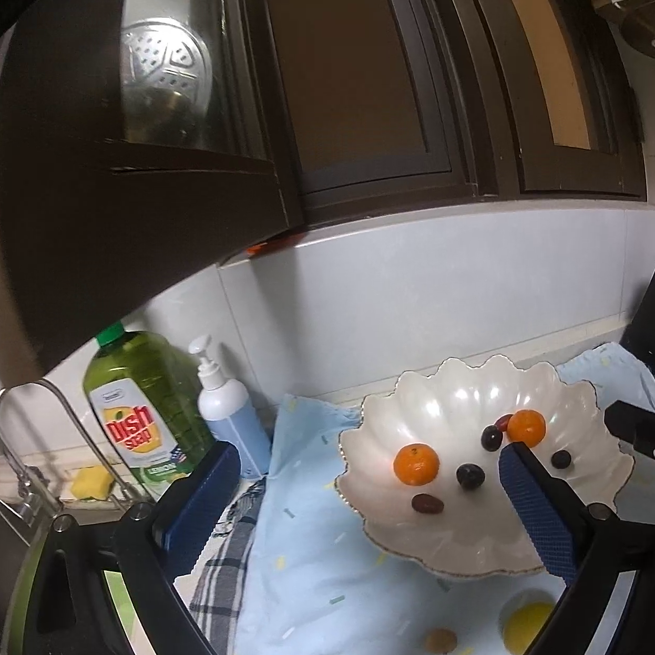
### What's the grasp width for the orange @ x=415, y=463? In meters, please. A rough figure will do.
0.05 m

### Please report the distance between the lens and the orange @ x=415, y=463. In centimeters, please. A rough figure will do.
30 cm

